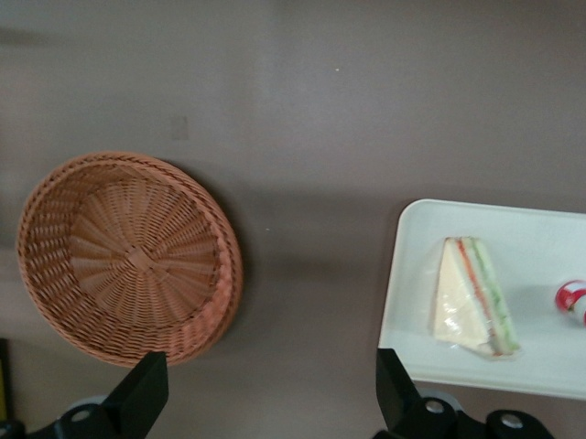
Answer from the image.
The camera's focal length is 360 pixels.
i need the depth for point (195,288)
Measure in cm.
Maybe 50.1 centimeters.
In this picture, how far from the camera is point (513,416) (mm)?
92 millimeters, roughly.
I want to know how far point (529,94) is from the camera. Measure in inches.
Approximately 16.8 inches.
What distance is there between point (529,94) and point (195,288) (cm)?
~49.8 centimeters
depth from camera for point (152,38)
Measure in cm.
Approximately 44.0 centimeters.
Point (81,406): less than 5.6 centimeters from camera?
no
